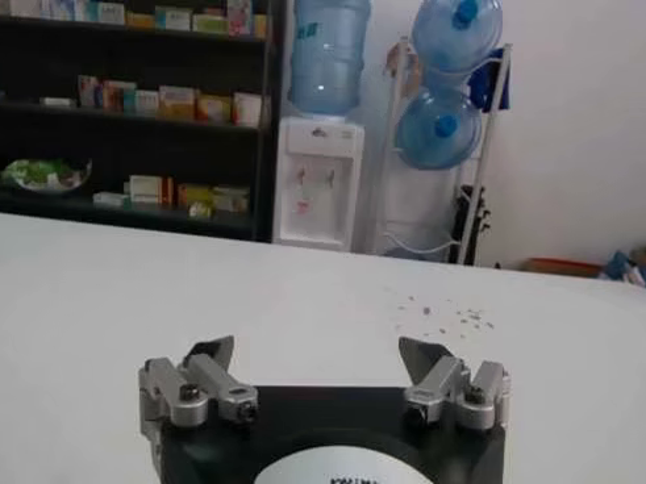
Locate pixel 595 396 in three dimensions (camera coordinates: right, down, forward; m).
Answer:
(0.241, 0.137, 0.397)

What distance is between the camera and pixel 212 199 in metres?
1.806

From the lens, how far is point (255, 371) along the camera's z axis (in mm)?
376

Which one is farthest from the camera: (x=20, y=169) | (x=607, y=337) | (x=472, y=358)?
(x=20, y=169)

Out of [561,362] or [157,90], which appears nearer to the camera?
[561,362]

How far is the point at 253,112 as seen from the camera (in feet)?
5.223

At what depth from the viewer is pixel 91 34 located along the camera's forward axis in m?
1.709

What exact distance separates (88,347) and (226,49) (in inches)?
63.02

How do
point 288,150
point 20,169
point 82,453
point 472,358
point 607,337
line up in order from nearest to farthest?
point 82,453, point 472,358, point 607,337, point 288,150, point 20,169

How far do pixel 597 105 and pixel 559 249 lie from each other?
59.8cm

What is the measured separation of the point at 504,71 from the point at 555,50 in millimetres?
453

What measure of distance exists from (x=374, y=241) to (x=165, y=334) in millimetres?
1481

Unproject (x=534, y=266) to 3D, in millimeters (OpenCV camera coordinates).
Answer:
(916, 106, 1942)

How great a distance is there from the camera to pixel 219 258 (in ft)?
1.918

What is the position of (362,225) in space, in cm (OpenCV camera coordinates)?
(16.9, -7.2, 193.1)

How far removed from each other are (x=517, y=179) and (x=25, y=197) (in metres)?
2.027

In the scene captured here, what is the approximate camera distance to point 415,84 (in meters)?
1.522

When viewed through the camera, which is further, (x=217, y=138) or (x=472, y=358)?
(x=217, y=138)

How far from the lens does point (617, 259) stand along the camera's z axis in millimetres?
1781

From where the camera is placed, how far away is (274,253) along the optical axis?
61.8cm

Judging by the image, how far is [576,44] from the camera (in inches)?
66.41

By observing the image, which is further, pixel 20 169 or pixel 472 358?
pixel 20 169

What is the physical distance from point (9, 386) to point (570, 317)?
577 millimetres
